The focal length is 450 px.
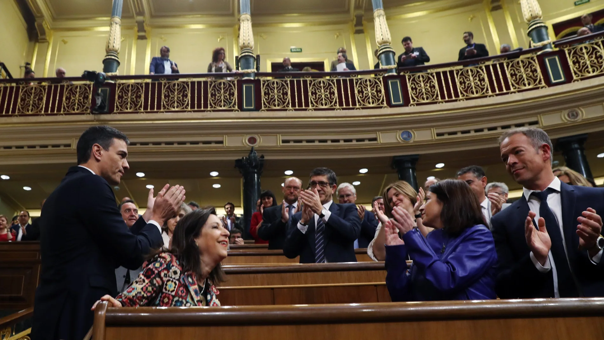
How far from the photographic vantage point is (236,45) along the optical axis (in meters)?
10.1

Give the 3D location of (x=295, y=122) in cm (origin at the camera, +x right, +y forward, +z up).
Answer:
(-10, 685, 72)

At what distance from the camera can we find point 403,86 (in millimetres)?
7023

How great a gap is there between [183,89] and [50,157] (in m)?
2.20

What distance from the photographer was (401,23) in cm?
1014

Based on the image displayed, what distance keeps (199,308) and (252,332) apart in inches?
6.2

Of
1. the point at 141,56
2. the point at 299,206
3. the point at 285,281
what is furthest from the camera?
the point at 141,56

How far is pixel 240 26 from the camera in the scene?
25.8 ft

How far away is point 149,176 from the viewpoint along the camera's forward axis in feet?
24.4

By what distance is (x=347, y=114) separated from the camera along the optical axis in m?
6.87

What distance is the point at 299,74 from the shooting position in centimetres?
718

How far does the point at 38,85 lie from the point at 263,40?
15.7 ft

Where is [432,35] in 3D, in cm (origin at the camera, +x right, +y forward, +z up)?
(288, 996, 297)

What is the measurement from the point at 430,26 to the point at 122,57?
22.4 ft

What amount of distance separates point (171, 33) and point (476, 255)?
9909mm

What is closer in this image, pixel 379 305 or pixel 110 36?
pixel 379 305

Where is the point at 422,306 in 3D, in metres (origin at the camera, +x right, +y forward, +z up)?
(0.33, 1.22, -0.37)

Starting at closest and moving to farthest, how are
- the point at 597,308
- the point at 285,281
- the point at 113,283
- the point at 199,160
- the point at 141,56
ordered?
the point at 597,308 < the point at 113,283 < the point at 285,281 < the point at 199,160 < the point at 141,56

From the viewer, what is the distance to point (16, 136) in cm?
673

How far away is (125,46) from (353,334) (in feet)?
33.3

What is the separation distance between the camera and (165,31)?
10.2m

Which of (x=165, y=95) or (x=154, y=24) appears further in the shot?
(x=154, y=24)

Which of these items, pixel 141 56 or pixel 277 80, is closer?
pixel 277 80
